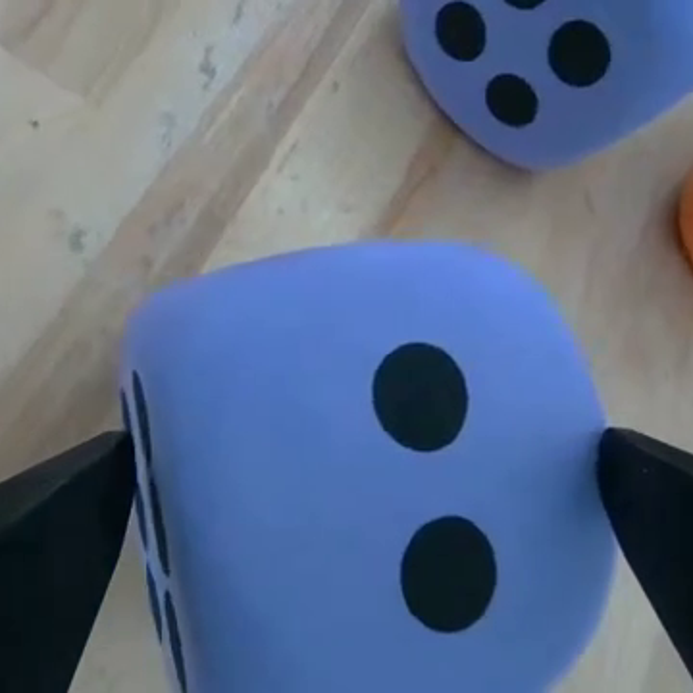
In the wrist cam view, is the purple die at <366, 420> up or down from where the gripper points, and by how much? Answer in a sentence.
The TCP, moving up or down in the tool frame to center on the purple die at <366, 420>, needs to go 10 mm up.
Camera-to-purple die at <366, 420> range? Answer in a sentence.
The purple die at <366, 420> sits 100 mm from the camera.
